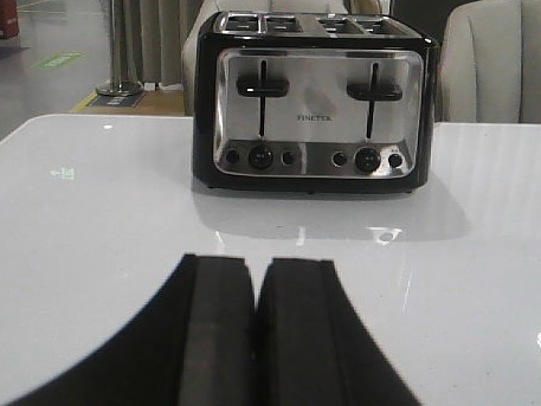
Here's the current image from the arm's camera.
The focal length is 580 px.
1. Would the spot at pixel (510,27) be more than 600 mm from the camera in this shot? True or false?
true
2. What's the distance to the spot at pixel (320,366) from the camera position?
Depth: 8.3 cm.
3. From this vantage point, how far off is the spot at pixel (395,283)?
That's 49.5 cm.
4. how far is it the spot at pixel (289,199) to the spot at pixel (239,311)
54.7 cm
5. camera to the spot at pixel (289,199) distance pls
64.4 cm.
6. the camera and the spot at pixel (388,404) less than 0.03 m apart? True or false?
false
